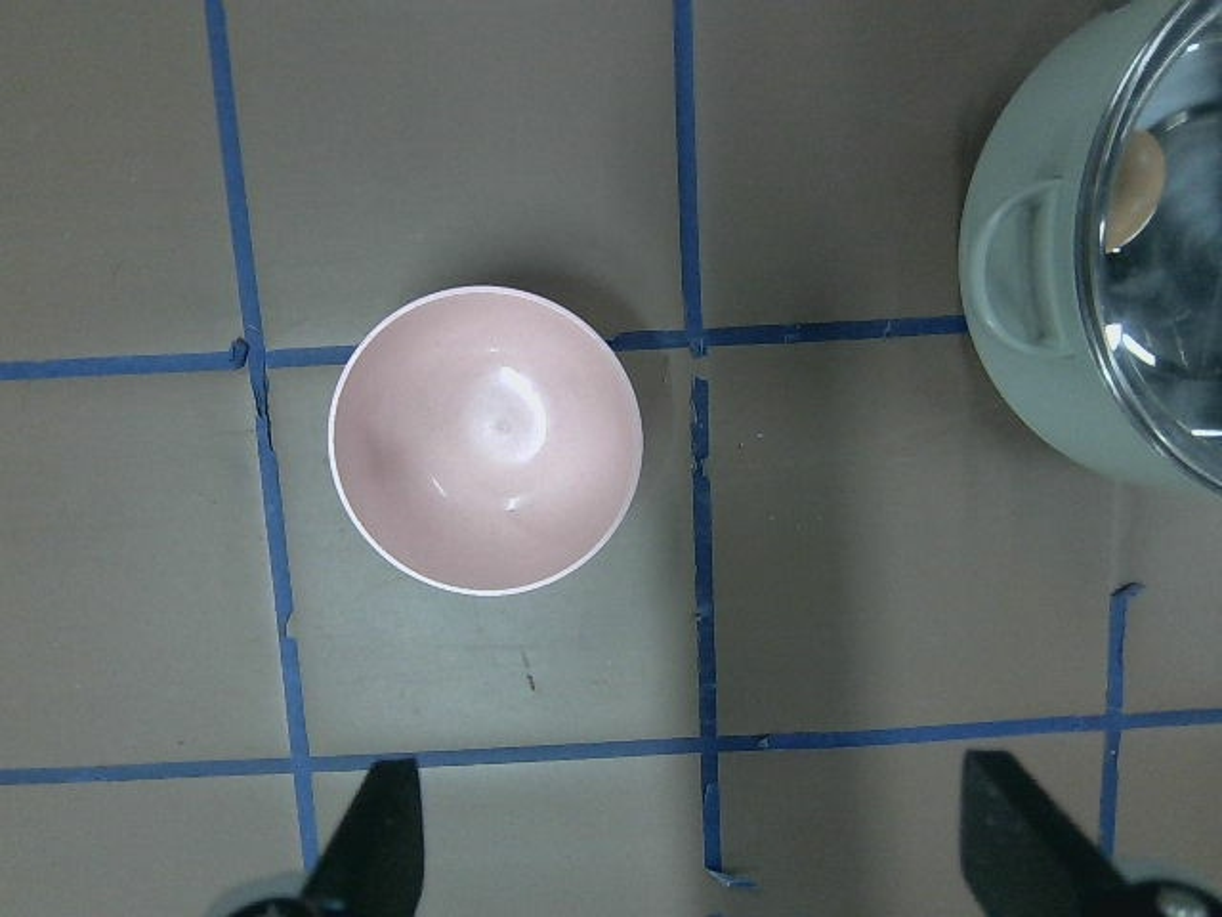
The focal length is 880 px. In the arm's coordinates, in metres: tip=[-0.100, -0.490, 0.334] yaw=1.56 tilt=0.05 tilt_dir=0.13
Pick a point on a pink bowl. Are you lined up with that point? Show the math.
Pink bowl: at (485, 444)
Where the gripper would land: (637, 491)
Error right in the image ≈ -0.081 m
Error up in the image ≈ 0.016 m
Image right, in the arm's axes = (cos(yaw), sin(yaw)) = (cos(1.56), sin(1.56)) = (0.011, 1.000)
Image up, in the arm's axes = (-sin(yaw), cos(yaw)) = (-1.000, 0.011)
Move = error right × image right + error up × image up = -0.081 × (0.011, 1.000) + 0.016 × (-1.000, 0.011) = (-0.017, -0.081) m
Goal = tip + move = (-0.100, -0.490) + (-0.017, -0.081) = (-0.117, -0.571) m
Length of the move = √((-0.017)² + (-0.081)²) = 0.083 m
Lined up (within 0.02 m)? 0.083 ≥ 0.02, so no
